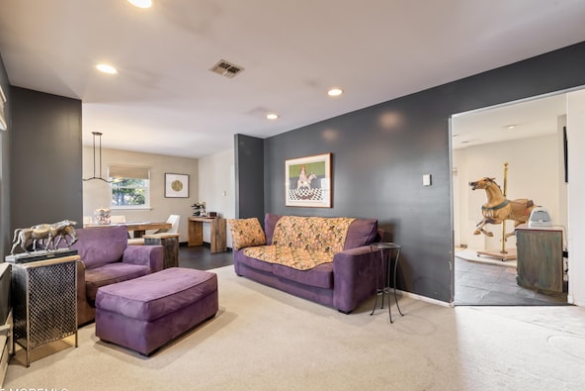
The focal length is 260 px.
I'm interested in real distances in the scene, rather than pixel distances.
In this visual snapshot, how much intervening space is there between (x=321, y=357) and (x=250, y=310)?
41.5 inches

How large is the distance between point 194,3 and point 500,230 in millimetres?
6435

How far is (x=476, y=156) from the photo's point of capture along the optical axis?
18.9 feet

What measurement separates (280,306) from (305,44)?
249cm

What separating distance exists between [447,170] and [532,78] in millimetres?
993

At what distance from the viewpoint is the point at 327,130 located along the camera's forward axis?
13.1ft

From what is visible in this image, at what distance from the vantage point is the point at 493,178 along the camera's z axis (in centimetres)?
517

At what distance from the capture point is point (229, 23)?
5.95 ft

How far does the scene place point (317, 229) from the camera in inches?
143

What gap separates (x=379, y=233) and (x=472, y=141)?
3635 millimetres

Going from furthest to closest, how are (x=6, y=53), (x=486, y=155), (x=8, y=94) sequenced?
(x=486, y=155) → (x=8, y=94) → (x=6, y=53)

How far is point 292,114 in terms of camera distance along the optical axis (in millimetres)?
3744

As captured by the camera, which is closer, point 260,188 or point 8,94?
point 8,94

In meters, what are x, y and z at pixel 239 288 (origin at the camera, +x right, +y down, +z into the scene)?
(-0.69, 1.21, 3.38)

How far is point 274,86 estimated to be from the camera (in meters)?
2.83

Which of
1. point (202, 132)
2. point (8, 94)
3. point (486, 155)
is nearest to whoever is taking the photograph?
point (8, 94)

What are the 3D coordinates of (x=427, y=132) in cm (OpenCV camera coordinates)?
(148, -69, 297)

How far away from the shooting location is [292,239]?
386 centimetres

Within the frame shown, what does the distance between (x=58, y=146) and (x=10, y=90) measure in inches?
24.9

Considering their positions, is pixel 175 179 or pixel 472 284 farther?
pixel 175 179

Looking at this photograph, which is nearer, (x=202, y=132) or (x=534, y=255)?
(x=534, y=255)

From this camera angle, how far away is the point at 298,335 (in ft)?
7.21

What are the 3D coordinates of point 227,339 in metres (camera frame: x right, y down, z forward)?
(-0.53, 1.17, 2.12)
